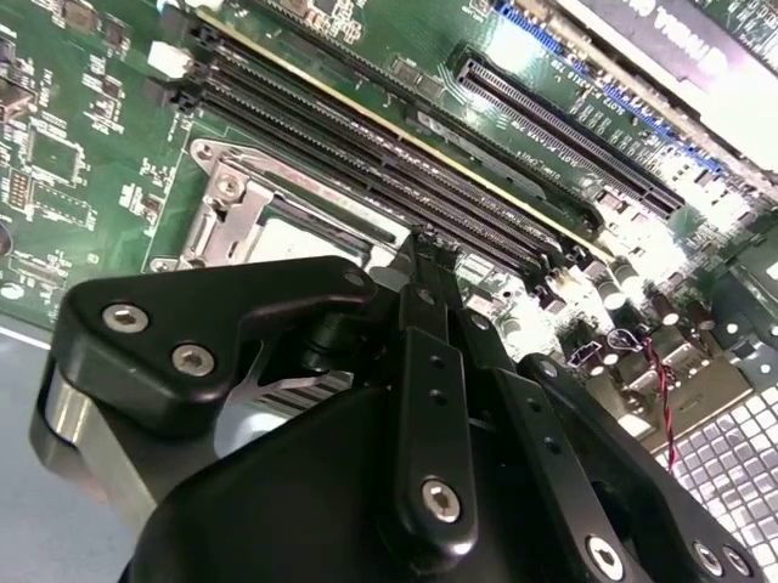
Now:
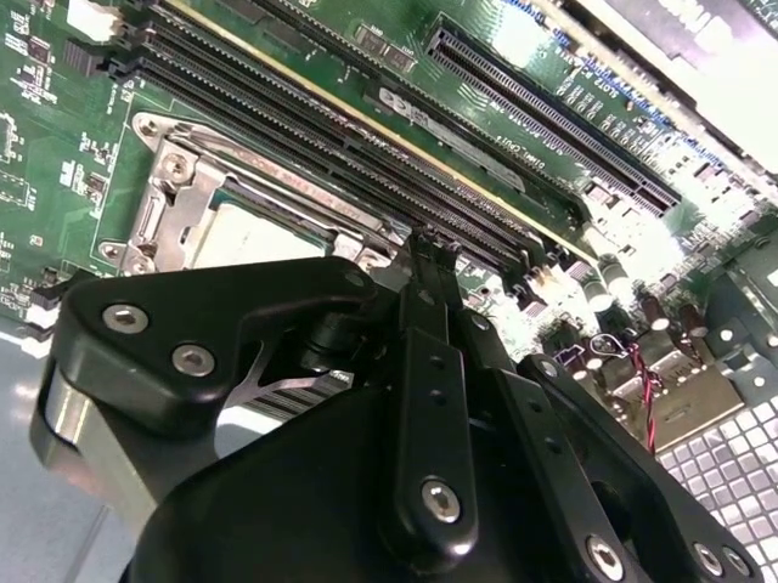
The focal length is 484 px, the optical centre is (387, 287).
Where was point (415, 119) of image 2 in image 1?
[449, 138]
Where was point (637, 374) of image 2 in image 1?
[651, 368]
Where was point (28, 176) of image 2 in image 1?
[90, 199]
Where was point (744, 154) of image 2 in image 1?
[742, 156]
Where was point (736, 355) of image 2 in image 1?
[742, 344]
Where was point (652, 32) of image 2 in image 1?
[663, 60]
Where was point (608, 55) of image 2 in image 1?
[629, 79]
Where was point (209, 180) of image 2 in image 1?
[258, 198]
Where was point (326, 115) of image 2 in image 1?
[364, 137]
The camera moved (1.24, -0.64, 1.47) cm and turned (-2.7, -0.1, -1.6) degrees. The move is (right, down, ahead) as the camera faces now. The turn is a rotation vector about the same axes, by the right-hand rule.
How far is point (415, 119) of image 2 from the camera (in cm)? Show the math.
In image 1: (449, 138)
Lens distortion: small
Corrected for the turn = (449, 138) rotated by (2.7, 0.1, 1.6) degrees = (455, 114)
Shift in x = 455 - 415 = 40 px
Pixels from centre = 455 - 387 = 68 px
Depth = (focal length * move right - pixels from centre * move ahead) / shift = (484 * 1.24 - 68 * 1.47) / 40 = (600.16 - 99.96) / 40 = 500.2 / 40 = 12.5 cm
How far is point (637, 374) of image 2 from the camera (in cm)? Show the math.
In image 1: (651, 368)
Lens distortion: small
Corrected for the turn = (651, 368) rotated by (2.7, 0.1, 1.6) degrees = (648, 352)
Shift in y = 352 - 374 = -22 px
Pixels from centre = 352 - 287 = 65 px
Depth = (focal length * move down - pixels from centre * move ahead) / shift = (484 * (-0.64) - 65 * 1.47) / (-22) = (-309.76 - 95.55) / (-22) = -405.31 / (-22) = 18.4 cm
